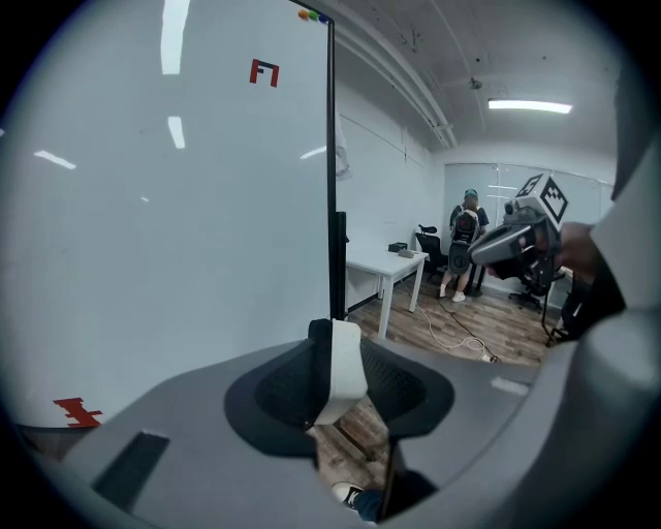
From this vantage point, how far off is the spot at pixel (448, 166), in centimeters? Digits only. 253.9
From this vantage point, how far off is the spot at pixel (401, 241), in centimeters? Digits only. 235.4
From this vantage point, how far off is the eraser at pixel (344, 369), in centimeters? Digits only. 9.5
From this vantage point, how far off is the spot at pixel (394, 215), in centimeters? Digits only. 208.5
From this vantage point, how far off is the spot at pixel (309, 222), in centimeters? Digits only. 27.4
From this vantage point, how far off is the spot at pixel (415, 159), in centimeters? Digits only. 223.0
